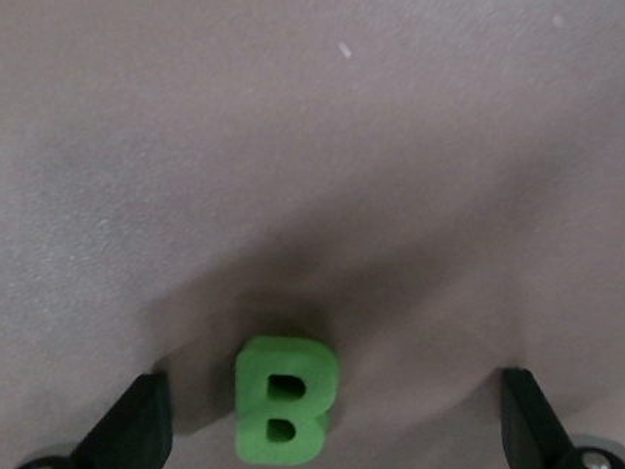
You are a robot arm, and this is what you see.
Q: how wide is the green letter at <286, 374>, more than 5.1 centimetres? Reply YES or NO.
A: NO
